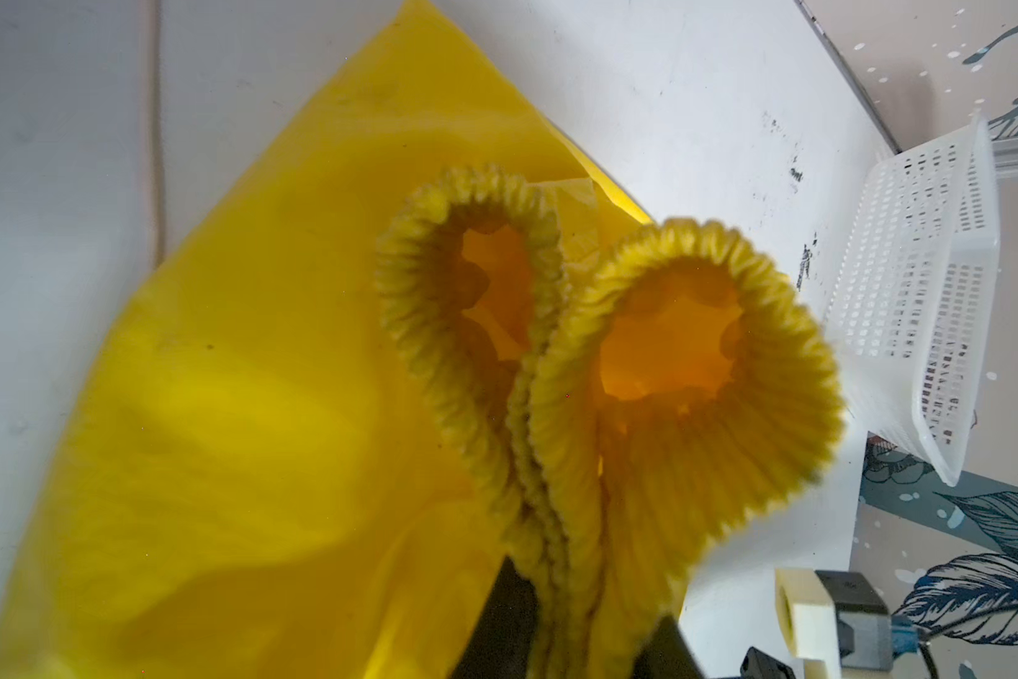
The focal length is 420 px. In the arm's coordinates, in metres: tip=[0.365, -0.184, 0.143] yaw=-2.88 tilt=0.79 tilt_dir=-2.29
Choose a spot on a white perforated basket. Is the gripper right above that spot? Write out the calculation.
White perforated basket: at (913, 320)
Spot straight below the gripper: (388, 404)
Gap right in the picture ≈ 0.443 m
Gap up in the picture ≈ 0.011 m
Picture right, in the arm's axes = (cos(yaw), sin(yaw)) = (cos(-2.88), sin(-2.88)) = (-0.966, -0.259)
Picture up, in the arm's axes = (-sin(yaw), cos(yaw)) = (0.259, -0.966)
Move = gap right × picture right + gap up × picture up = 0.443 × (-0.966, -0.259) + 0.011 × (0.259, -0.966) = (-0.425, -0.125) m
Target = tip + move = (0.365, -0.184) + (-0.425, -0.125) = (-0.060, -0.309) m
Distance to move = √((-0.425)² + (-0.125)²) = 0.443 m
Lined up (within 0.02 m)? 0.443 ≥ 0.02, so no
